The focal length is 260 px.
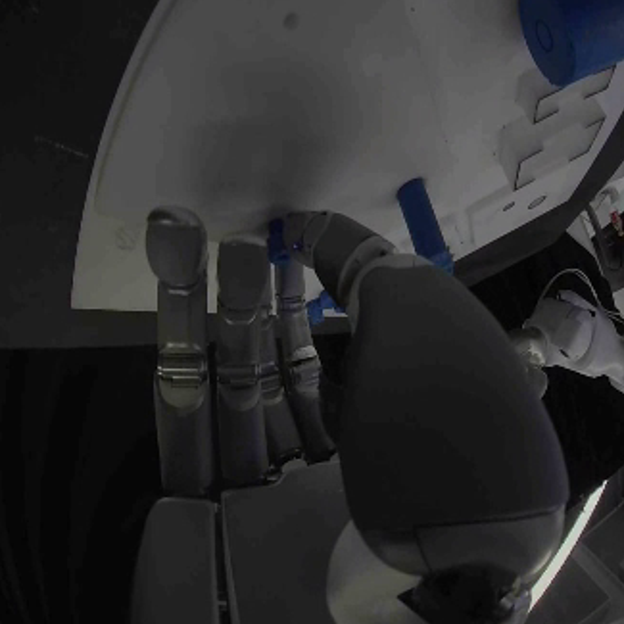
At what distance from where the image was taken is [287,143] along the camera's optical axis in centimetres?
8.6

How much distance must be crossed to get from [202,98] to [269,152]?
0.030m

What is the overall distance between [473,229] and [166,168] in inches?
10.57

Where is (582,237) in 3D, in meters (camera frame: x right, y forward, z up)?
(1.478, 0.896, 0.336)

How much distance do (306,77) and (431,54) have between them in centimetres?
4.5

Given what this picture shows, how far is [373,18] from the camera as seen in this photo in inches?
2.02

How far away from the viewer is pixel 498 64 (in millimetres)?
69

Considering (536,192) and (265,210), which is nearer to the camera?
(265,210)

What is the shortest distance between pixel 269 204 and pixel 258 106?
0.045m

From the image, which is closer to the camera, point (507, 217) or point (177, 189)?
point (177, 189)

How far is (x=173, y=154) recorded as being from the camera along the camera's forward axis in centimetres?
7.4

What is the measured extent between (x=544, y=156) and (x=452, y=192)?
0.221 ft

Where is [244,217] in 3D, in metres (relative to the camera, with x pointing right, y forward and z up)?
(-0.032, 0.116, 0.035)

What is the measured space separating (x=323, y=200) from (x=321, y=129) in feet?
0.131

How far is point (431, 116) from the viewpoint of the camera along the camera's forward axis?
0.086 metres

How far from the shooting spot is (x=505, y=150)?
11.4 centimetres

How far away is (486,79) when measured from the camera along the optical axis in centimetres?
7.7

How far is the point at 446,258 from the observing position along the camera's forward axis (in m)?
0.112

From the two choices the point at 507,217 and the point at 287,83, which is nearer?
the point at 287,83

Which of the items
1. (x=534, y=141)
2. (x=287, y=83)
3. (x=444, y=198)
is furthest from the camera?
(x=444, y=198)

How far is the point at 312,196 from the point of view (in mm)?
118

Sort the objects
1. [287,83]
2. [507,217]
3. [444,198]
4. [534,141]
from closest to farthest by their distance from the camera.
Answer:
[287,83] → [534,141] → [444,198] → [507,217]

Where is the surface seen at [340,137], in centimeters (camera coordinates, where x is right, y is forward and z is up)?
(1.0, 8.9, 5.3)
